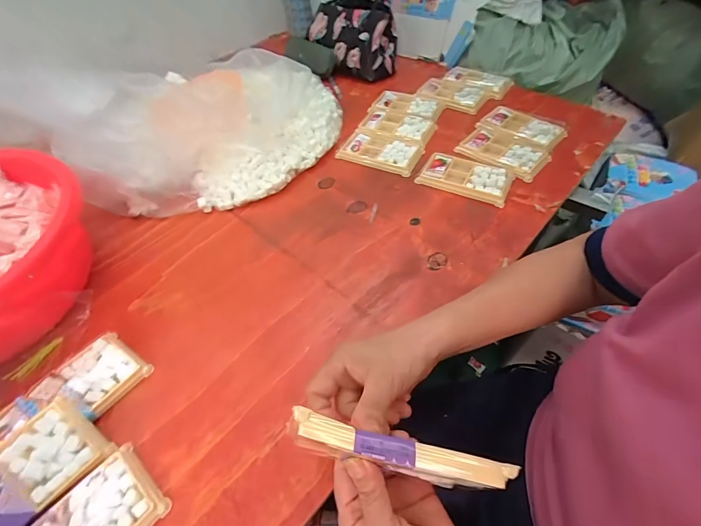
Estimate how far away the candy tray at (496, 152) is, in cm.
57.0
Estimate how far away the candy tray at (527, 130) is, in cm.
60.8
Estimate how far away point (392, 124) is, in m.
0.629
